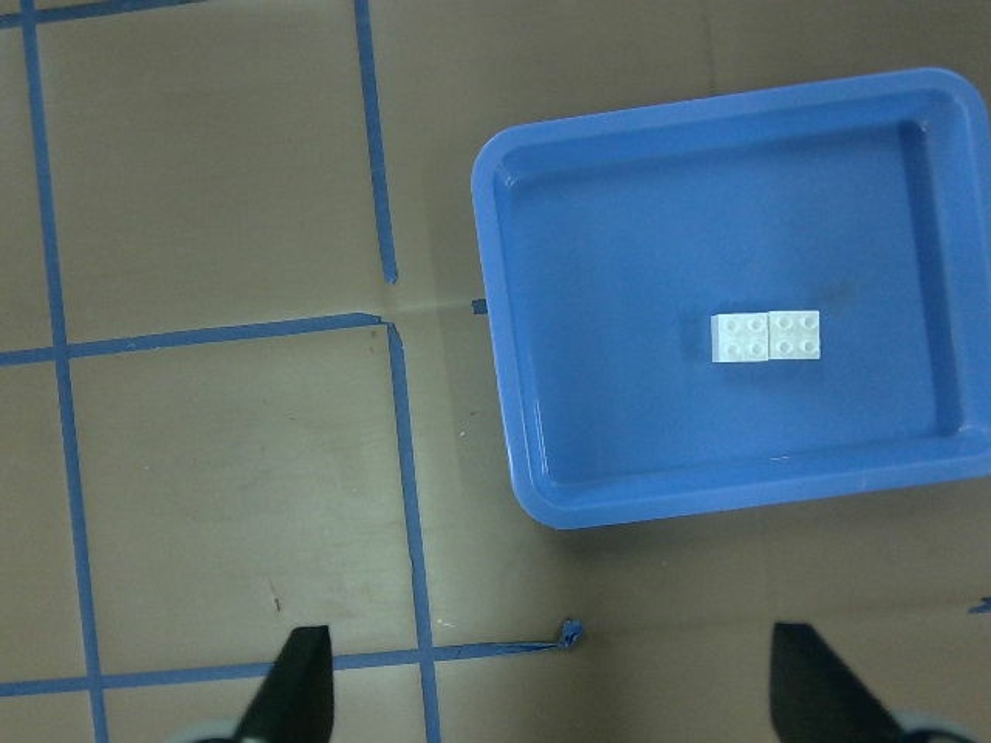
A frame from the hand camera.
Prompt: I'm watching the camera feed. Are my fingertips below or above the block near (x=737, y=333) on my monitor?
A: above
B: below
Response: B

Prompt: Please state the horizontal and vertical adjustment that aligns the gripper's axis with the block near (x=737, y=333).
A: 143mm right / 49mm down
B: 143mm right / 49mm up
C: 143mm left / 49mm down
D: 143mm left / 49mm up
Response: B

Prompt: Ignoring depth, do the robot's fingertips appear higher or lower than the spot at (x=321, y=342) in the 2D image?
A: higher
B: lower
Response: B

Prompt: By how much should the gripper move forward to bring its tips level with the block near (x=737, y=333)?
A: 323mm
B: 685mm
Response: A

